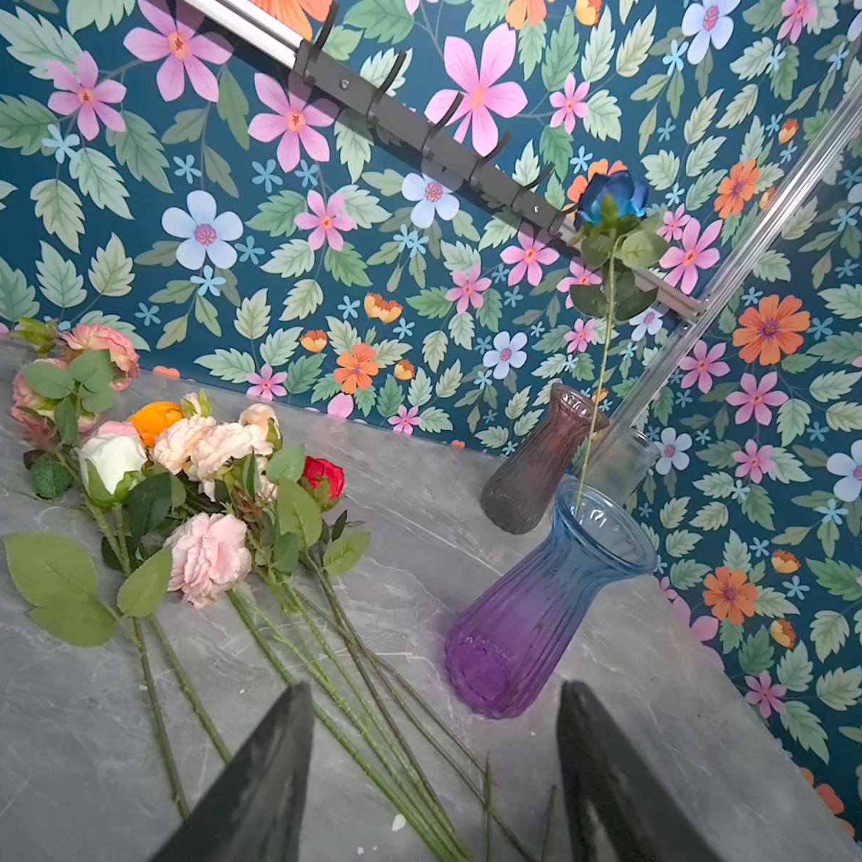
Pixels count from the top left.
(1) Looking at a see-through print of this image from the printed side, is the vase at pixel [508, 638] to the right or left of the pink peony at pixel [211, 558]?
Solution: right
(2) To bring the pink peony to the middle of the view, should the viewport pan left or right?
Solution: left
